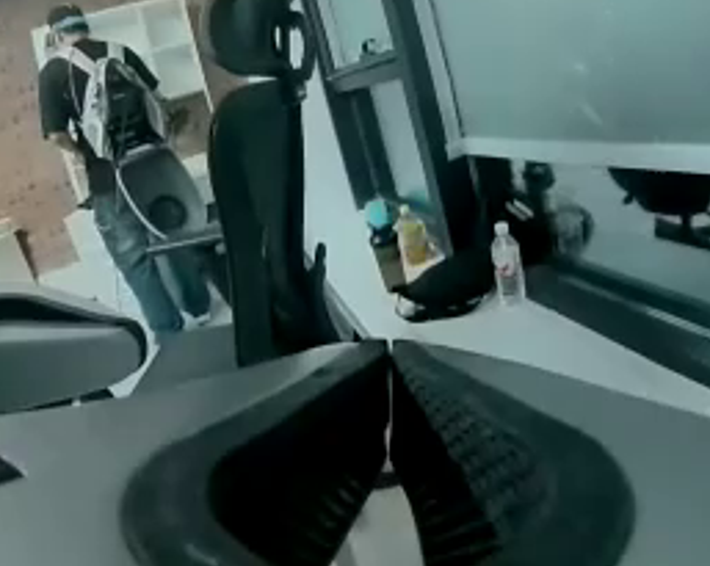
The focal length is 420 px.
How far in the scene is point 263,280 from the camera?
23.51 inches

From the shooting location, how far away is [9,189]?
2560mm

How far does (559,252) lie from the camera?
1131 mm

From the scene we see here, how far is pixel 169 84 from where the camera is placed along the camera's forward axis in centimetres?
240.2

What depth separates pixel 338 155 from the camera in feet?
6.754

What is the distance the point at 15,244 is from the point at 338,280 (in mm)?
2544

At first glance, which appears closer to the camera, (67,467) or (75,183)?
(67,467)

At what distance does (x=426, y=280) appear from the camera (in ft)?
4.007

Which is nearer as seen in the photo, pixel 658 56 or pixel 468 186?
pixel 658 56

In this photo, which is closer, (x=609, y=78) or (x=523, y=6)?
(x=609, y=78)

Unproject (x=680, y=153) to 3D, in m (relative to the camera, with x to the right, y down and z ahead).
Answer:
(0.545, -0.181, 0.558)

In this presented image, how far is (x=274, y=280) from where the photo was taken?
655mm

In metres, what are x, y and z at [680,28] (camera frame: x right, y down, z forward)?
(0.501, -0.349, 0.441)

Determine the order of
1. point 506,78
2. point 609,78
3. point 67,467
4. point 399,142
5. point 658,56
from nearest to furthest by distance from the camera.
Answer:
point 67,467 → point 658,56 → point 609,78 → point 506,78 → point 399,142

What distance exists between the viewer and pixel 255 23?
0.535 meters

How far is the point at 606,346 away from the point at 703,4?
699 mm

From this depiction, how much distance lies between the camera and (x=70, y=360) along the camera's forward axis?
17.8cm

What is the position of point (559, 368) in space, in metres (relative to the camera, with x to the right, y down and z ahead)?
(0.419, 0.198, 0.854)

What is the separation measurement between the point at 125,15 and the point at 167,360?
2366 mm

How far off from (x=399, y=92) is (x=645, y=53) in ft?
3.828

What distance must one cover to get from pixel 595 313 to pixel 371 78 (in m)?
1.130

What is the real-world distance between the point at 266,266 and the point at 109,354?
16.10 inches

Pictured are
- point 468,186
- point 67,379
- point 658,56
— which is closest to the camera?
point 67,379
